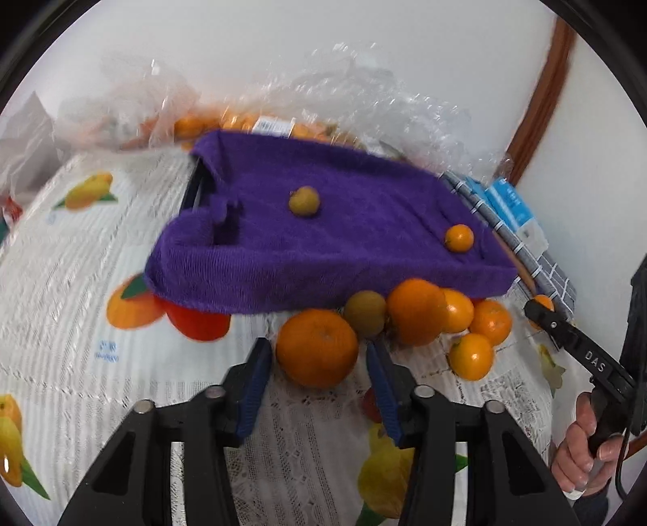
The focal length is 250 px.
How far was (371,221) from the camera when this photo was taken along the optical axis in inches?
9.39

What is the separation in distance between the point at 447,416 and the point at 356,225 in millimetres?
188

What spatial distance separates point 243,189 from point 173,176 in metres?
0.09

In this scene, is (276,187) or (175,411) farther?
(276,187)

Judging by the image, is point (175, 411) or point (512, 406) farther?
point (512, 406)

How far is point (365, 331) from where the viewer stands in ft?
0.47

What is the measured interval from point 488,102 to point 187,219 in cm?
69.1

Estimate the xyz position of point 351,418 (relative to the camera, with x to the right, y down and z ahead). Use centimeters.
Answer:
(1.7, 7.2, 11.7)

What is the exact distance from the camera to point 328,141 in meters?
0.33

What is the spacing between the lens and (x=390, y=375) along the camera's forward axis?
85mm

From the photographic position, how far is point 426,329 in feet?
0.45

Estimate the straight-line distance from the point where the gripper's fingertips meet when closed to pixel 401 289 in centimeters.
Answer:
5.9

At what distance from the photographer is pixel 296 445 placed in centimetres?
10.0

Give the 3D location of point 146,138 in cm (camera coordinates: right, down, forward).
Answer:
(-21.2, -17.5, 21.2)

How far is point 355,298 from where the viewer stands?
14.5 centimetres

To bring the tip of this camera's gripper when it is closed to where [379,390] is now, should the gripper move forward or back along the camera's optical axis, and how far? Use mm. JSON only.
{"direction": "back", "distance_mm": 42}

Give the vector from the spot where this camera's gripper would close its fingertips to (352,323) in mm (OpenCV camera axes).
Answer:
(19, -10, 12)

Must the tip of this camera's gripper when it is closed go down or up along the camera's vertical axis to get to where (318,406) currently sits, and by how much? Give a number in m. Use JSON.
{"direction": "down", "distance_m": 0.030}

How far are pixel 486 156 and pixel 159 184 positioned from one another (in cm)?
72.2

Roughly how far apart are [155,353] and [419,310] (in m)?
0.15

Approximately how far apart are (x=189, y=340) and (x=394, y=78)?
52.6 cm

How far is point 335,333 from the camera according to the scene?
0.373 feet

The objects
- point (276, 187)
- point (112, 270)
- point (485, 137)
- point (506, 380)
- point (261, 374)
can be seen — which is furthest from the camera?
point (485, 137)

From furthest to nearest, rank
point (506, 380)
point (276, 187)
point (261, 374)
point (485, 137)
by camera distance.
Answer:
point (485, 137)
point (276, 187)
point (506, 380)
point (261, 374)

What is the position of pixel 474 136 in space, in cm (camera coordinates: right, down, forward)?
(39.1, -36.5, 46.2)

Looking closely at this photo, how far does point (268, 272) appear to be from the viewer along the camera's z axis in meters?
0.12

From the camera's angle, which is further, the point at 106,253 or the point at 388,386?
the point at 106,253
